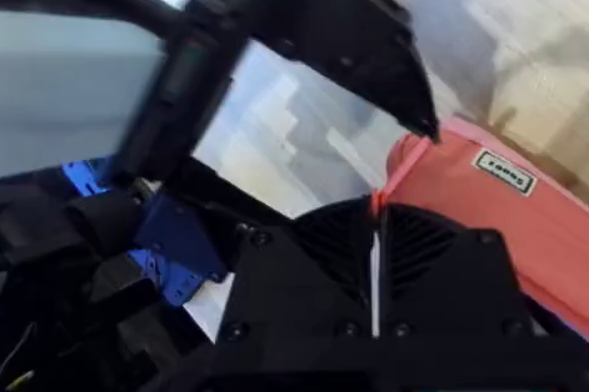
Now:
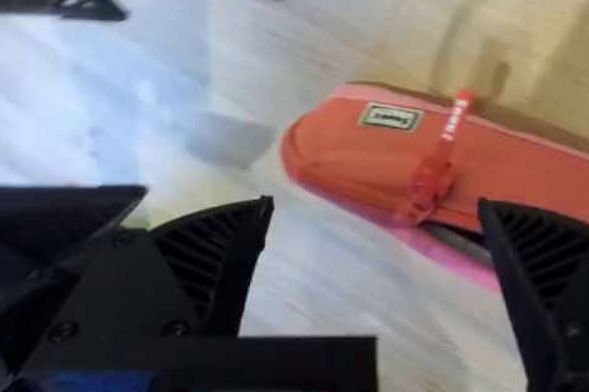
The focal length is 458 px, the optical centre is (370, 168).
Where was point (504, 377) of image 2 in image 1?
out of view
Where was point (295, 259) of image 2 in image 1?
hidden
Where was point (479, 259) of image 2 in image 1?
hidden
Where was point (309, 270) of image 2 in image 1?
hidden
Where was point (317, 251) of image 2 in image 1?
hidden
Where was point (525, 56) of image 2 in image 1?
out of view
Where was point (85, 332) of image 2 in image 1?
on the gripper
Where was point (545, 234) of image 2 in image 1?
on the gripper
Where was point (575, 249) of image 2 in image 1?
on the gripper
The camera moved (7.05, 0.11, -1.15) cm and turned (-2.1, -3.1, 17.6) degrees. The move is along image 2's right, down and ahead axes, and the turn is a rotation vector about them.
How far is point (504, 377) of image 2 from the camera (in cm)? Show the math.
Match in image 1: out of view, so can't triangulate
Depth by eye ≈ 37.5 cm
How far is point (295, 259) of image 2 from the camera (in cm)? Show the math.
Match in image 1: hidden, so can't triangulate
Depth by eye ≈ 41.2 cm
